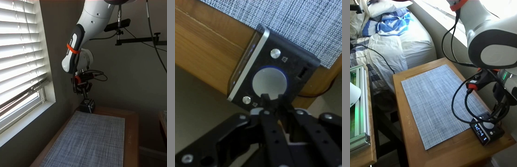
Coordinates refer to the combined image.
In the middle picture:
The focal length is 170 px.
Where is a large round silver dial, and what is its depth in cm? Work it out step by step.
Location: (268, 81)
Endpoints: (253, 78), (286, 86)
Size in pixels = √((286 - 253)² + (86 - 78)²) = 34 px
True size ≈ 3.7 cm
Depth = focal length · true size / size in pixels = 170 · 3.7 / 34 = 18.5 cm
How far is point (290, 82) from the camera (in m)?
0.184
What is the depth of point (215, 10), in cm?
24.0
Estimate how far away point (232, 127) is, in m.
0.108
